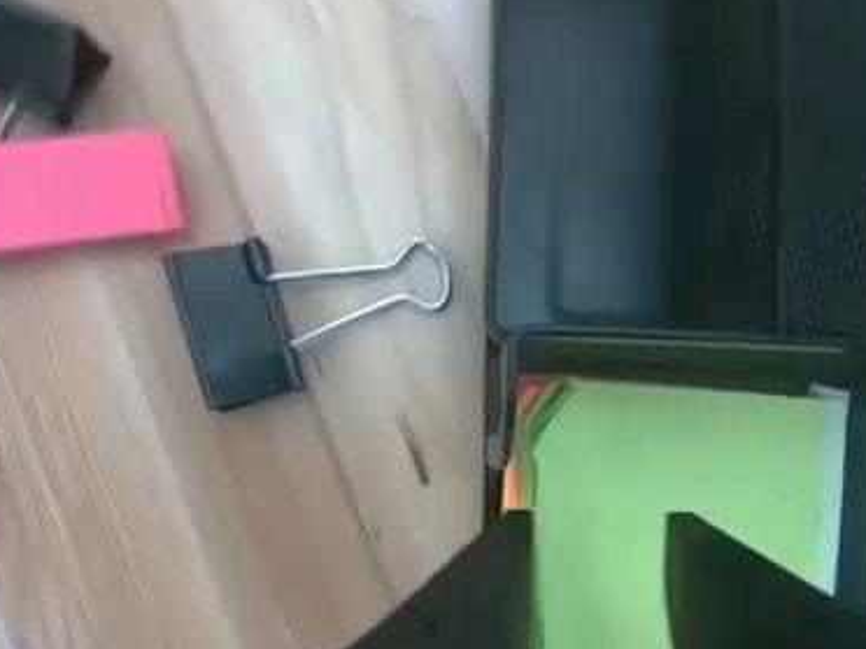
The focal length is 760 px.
tool-frame up/down offset to the pink-red block located at (x=45, y=187) = 4.4 centimetres up.
left or right the pink-red block located at (x=45, y=187) = Left.
estimated depth of the pink-red block located at (x=45, y=187) = 15.3 centimetres.
